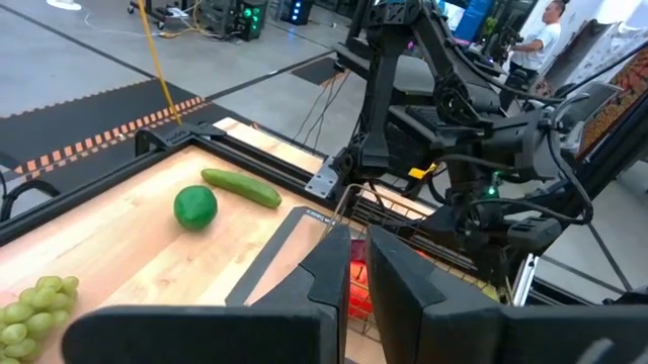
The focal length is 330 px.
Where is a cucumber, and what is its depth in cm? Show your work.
Position in the image: (248, 187)
Endpoints: (203, 169), (281, 201)
Span in the image = sqrt((281 - 203)^2 + (201 - 169)^2) = 84 px
Real span: about 16.5 cm
Depth = focal length * real span / span in the image = 330 * 16.5 / 84 = 64.8 cm
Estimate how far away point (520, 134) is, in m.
0.361
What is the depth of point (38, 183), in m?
1.276
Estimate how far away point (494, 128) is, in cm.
39.2
